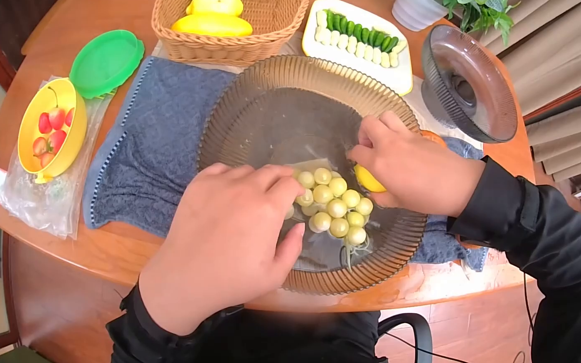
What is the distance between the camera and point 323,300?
301mm

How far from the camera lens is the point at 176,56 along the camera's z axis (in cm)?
30.8

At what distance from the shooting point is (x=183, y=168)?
29.7 centimetres

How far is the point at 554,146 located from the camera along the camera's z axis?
49.52 inches

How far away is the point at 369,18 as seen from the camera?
1.347 ft

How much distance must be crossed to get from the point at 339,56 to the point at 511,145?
1.738 feet

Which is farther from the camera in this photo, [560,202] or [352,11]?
[352,11]

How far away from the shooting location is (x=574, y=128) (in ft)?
3.196

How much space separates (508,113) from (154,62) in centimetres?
64.4

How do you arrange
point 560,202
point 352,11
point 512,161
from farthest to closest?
point 512,161, point 352,11, point 560,202

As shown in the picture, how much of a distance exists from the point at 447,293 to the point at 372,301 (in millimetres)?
154

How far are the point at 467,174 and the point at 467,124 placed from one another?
189 mm

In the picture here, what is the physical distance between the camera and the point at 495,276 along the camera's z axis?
0.375 metres

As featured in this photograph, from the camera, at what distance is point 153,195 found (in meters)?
0.269

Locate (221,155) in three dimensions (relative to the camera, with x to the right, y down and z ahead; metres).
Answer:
(-0.075, -0.027, 0.272)

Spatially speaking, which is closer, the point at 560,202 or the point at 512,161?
the point at 560,202

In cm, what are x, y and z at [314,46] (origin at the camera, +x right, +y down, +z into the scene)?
(3.0, -21.6, 37.0)

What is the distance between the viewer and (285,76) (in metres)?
0.310

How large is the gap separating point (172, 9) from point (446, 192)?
0.438 m

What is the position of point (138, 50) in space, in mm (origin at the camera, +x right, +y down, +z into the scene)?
(-238, -191, 299)

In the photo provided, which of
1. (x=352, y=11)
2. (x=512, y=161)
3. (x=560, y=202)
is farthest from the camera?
(x=512, y=161)

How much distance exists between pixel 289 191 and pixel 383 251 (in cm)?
14.3
